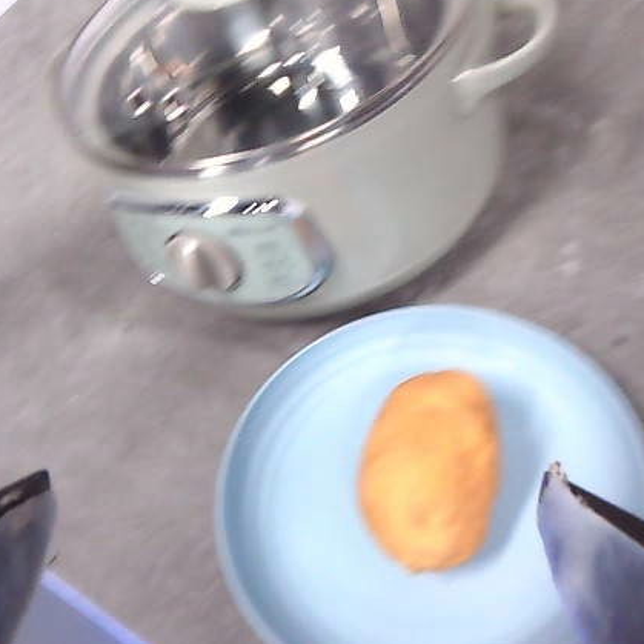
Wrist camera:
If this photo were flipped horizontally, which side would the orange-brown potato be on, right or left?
Left.
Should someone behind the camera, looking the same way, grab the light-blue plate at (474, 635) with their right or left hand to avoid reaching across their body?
Right.
